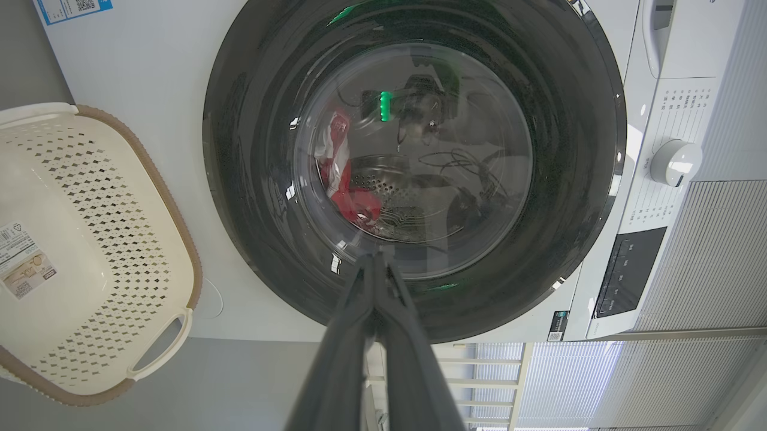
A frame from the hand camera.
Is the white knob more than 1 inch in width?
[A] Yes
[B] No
[A]
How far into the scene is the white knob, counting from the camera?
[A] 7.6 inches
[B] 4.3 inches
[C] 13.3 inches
[C]
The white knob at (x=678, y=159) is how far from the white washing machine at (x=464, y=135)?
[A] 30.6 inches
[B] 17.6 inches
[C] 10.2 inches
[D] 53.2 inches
[C]
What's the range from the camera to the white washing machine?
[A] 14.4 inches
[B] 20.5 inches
[A]
